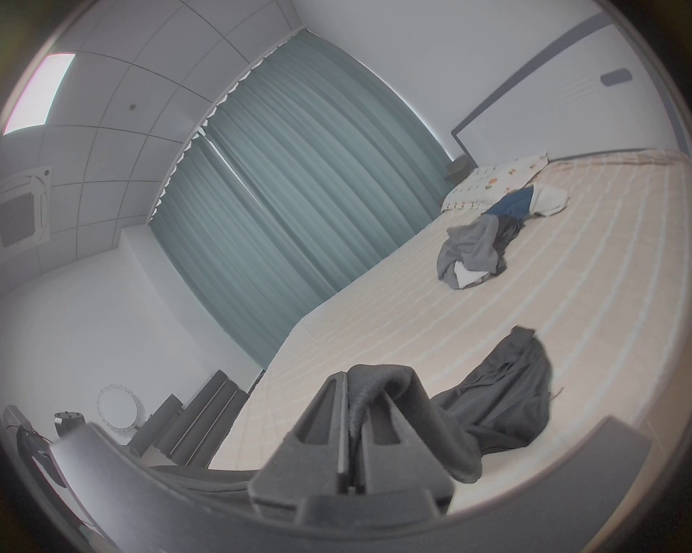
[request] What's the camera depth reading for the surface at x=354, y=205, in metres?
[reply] 1.64 m.
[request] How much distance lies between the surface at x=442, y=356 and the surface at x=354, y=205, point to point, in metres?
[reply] 1.53 m.
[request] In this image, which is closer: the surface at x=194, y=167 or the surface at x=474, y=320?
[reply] The surface at x=474, y=320.
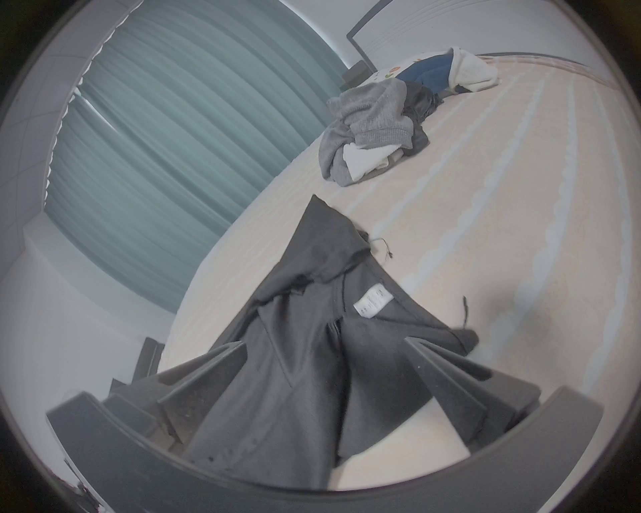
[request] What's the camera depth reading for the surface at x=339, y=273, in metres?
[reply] 0.17 m.
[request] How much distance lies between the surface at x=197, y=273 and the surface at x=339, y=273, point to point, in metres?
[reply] 1.34 m.
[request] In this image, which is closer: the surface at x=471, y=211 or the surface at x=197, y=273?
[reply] The surface at x=471, y=211.
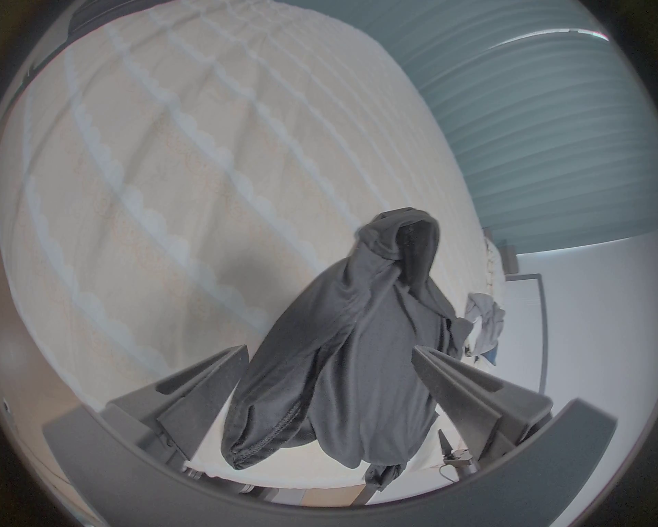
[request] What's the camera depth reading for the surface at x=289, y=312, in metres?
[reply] 0.15 m.
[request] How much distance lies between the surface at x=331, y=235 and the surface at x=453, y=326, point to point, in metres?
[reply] 0.38 m.
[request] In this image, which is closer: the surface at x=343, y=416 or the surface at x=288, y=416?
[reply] The surface at x=288, y=416.
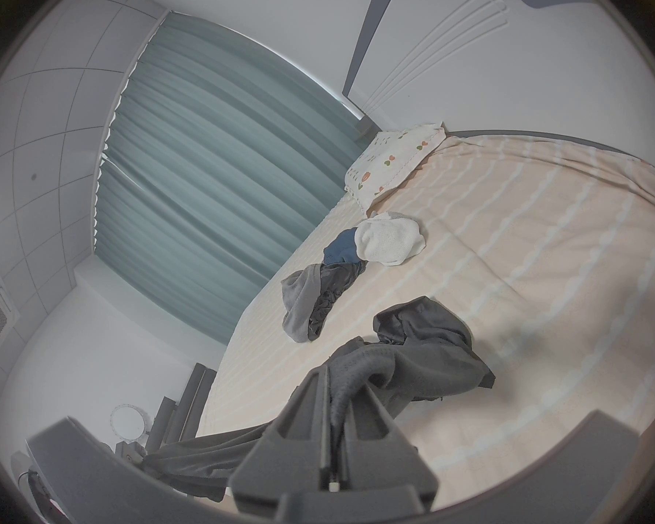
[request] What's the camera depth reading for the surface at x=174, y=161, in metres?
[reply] 1.33 m.
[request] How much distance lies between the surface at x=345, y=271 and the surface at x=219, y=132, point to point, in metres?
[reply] 1.62 m.
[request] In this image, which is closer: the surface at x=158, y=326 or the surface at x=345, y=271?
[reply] The surface at x=345, y=271.
